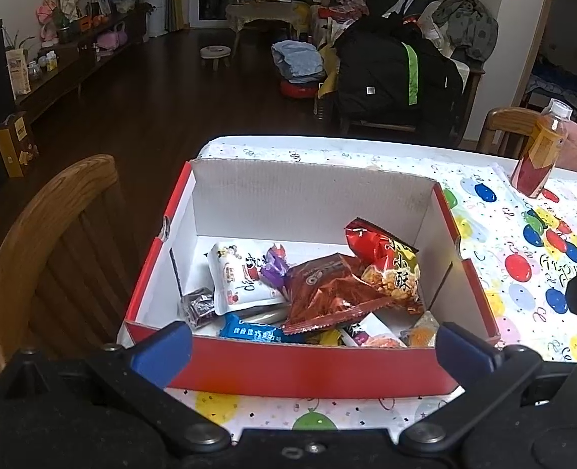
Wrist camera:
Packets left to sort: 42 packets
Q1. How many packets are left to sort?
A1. There are 42 packets left to sort.

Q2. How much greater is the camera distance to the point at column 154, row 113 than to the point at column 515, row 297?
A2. around 1910 mm

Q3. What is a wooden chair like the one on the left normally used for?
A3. It is used for sitting on.

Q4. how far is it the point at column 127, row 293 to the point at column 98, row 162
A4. around 285 mm

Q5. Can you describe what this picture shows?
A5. A gripper is positioned in front of an open red and white box of assorted packets on a table with a colorful dotted cloth, with wooden chairs and a dim room behind it.

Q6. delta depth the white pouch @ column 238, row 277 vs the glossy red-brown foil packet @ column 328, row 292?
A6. around 55 mm

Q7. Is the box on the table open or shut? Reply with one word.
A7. Open

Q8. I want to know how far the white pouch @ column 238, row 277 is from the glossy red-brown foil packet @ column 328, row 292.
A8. around 96 mm

